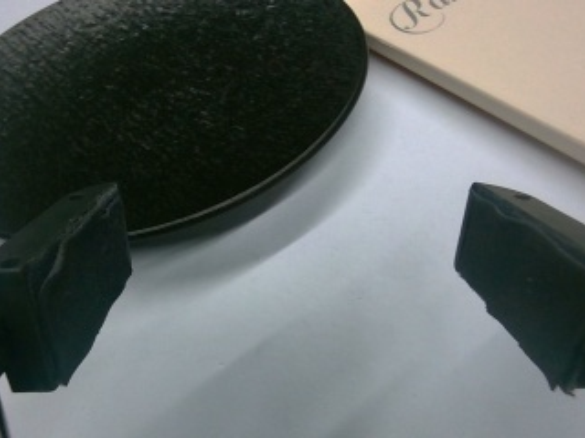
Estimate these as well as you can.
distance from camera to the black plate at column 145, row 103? 18.6 cm, roughly.
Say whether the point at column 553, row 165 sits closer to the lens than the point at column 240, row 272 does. no
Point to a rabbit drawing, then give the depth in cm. I can't spot any rabbit drawing.
